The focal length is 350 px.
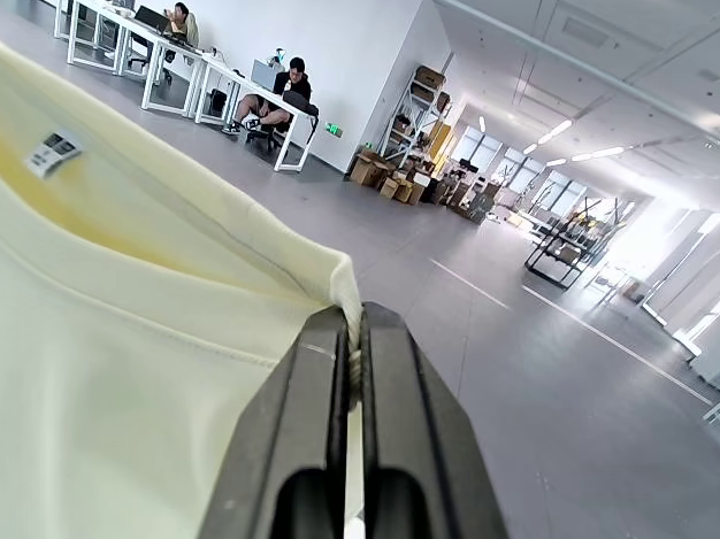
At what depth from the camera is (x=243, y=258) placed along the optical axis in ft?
0.343

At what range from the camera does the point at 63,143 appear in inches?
4.92

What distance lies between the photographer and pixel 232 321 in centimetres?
10.9

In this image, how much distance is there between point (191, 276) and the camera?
111 millimetres

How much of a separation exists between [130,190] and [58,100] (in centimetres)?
4.4

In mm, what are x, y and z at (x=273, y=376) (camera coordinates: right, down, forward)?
(-17, 21, 66)

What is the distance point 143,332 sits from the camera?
0.121m

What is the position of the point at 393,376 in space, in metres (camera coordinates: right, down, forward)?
(0.006, 0.020, 0.065)

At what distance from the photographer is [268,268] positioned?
10.1 centimetres

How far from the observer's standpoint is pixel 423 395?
0.063 metres

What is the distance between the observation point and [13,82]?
0.129 metres

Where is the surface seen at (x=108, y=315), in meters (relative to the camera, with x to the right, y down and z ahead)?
(-0.091, 0.017, 0.125)

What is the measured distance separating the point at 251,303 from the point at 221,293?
11 millimetres

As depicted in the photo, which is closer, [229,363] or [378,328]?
[378,328]

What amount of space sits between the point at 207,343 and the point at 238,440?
60mm

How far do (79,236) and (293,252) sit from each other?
87mm

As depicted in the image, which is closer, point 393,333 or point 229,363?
point 393,333

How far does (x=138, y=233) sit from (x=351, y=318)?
0.081 meters

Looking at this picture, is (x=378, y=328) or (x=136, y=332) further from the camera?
(x=136, y=332)

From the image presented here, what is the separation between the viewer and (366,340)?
0.246 ft
